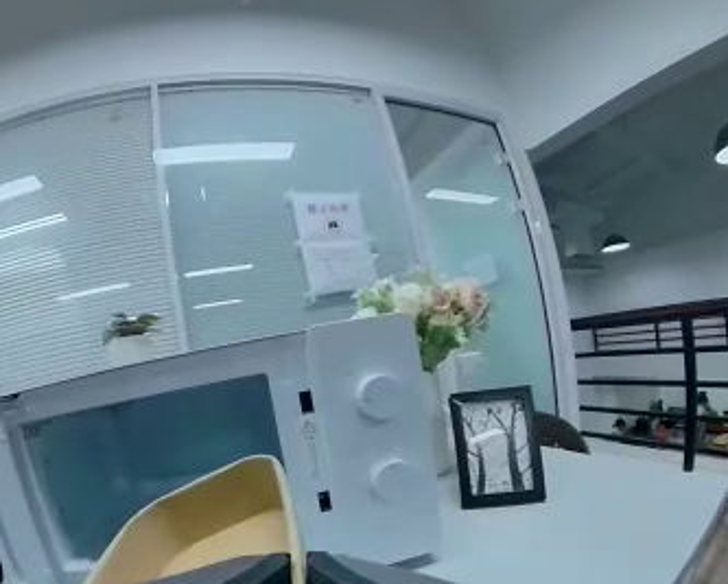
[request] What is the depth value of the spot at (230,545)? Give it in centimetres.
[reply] 13.6 centimetres
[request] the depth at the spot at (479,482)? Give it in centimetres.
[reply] 38.1 centimetres
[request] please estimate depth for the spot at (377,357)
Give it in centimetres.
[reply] 28.9 centimetres
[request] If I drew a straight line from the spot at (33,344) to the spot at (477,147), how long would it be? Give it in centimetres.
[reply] 259.1 centimetres
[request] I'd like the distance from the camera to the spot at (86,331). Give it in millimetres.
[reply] 954 millimetres
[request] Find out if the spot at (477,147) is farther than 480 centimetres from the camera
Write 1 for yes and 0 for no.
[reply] 0
